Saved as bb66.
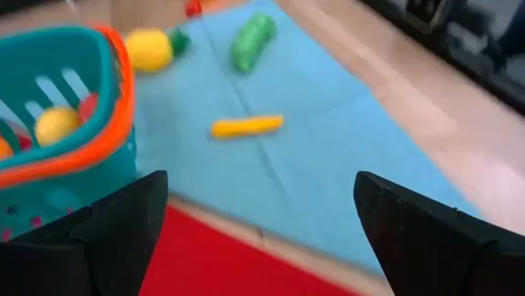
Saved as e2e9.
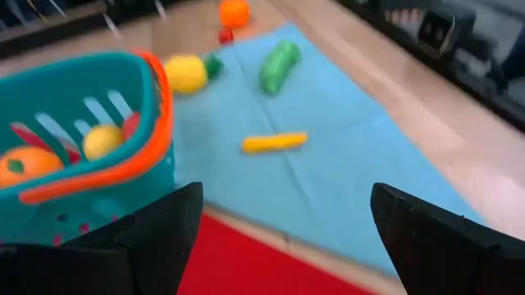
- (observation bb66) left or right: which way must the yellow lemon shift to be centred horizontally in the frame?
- right
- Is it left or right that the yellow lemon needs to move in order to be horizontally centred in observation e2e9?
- right
